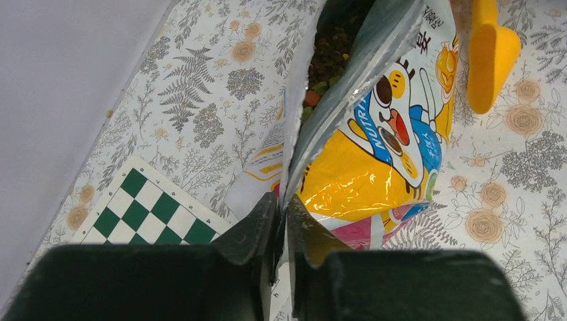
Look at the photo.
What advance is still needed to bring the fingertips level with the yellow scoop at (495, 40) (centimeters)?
24.5 centimeters
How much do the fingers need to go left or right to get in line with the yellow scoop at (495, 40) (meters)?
Right by 0.249 meters
